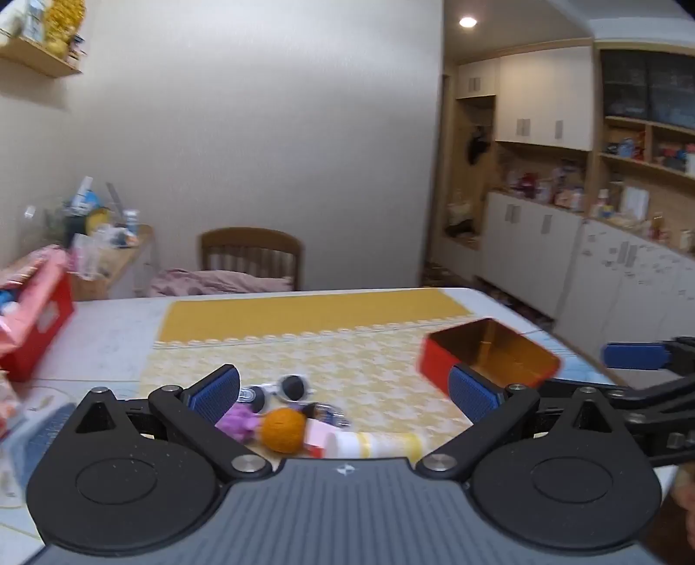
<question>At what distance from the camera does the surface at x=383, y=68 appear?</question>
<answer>Approx. 1233 millimeters</answer>
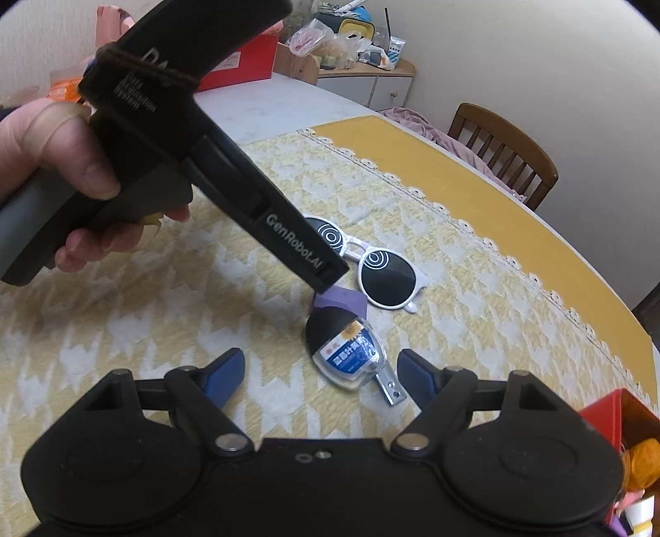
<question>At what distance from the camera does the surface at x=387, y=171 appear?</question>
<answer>Approx. 364 millimeters</answer>
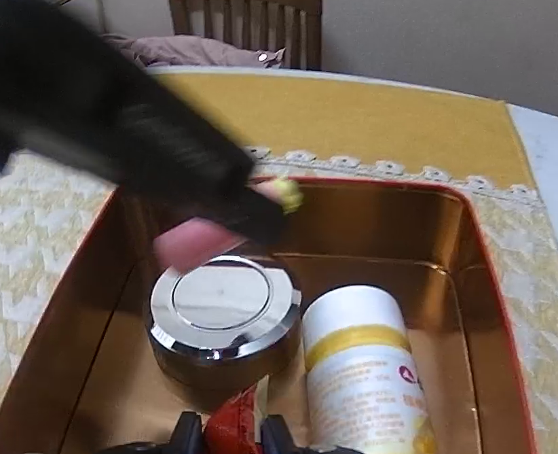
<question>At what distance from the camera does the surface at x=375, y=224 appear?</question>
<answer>Approx. 269 millimeters</answer>
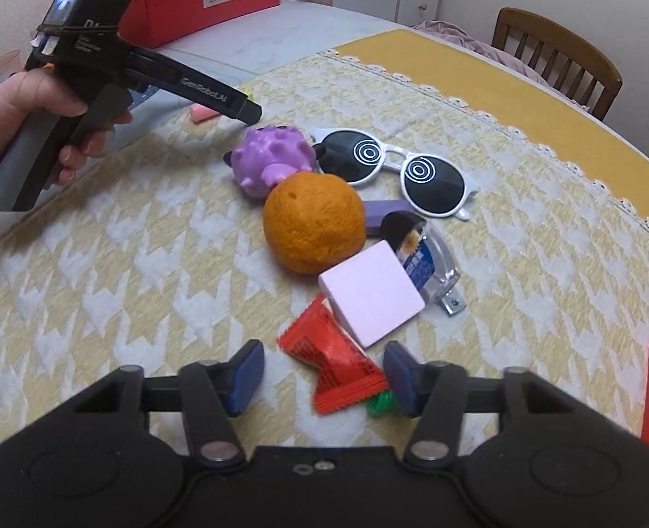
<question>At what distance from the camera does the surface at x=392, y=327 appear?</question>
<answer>Approx. 175 millimeters</answer>
